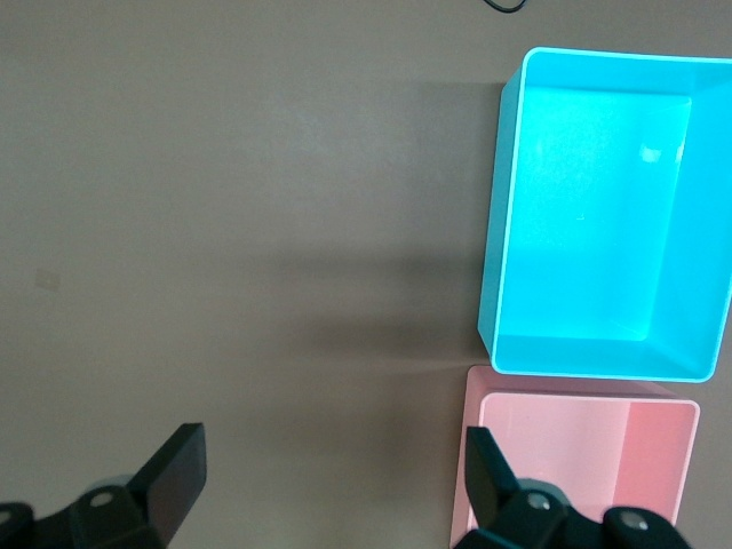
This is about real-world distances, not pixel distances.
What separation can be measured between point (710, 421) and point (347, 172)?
580 millimetres

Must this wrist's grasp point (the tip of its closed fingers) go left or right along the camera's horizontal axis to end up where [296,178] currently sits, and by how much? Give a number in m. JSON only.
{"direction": "left", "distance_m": 0.075}

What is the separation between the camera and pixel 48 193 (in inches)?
20.71

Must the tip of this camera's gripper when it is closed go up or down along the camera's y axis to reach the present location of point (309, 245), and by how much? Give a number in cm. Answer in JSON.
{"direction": "up", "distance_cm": 9.7}

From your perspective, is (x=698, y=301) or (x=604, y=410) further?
(x=604, y=410)

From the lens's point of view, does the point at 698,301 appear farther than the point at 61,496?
No

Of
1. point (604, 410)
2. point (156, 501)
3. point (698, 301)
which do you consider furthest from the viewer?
point (604, 410)

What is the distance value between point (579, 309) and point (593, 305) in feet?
0.057

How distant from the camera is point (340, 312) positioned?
55.6cm

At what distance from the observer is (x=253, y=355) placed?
1.855 feet

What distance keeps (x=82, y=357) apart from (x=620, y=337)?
27.17 inches

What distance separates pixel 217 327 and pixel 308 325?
0.114 meters

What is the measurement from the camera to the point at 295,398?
0.577 metres

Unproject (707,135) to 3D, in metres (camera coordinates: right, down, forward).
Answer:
(0.375, -0.156, 0.486)

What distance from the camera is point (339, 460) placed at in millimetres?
595

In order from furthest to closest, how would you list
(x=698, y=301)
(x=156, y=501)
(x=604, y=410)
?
1. (x=604, y=410)
2. (x=698, y=301)
3. (x=156, y=501)

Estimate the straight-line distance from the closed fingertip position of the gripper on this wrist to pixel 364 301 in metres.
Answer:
0.390

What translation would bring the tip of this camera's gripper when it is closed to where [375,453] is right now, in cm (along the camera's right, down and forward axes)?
(2.0, 17.8, 42.9)

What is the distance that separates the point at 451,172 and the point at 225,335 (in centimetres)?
34.4

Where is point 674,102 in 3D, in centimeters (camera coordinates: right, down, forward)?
(35.5, -20.2, 50.9)

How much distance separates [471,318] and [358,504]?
304mm

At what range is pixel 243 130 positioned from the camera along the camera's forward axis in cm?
51.4

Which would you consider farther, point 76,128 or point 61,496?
point 61,496

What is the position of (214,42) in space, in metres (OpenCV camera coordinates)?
(-0.174, -0.264, 0.496)

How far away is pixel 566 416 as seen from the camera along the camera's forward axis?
1.903 ft

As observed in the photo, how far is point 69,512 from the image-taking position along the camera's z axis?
0.103m

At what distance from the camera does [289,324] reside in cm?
55.8
